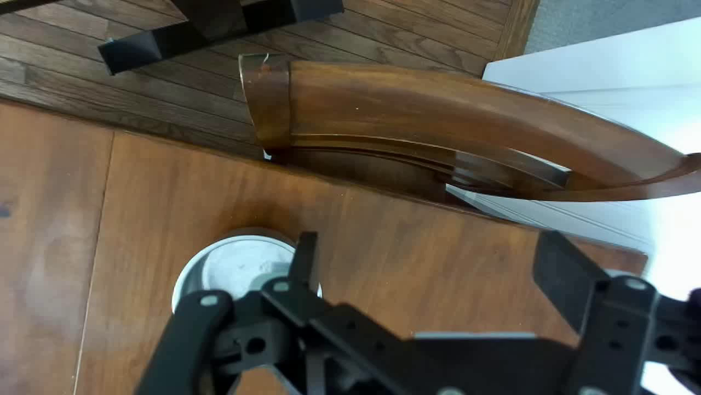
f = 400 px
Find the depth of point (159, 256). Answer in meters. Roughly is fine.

About 0.48 m

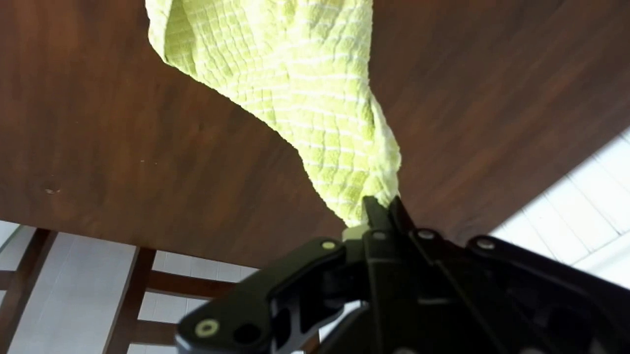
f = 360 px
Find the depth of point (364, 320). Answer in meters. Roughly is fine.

About 0.09 m

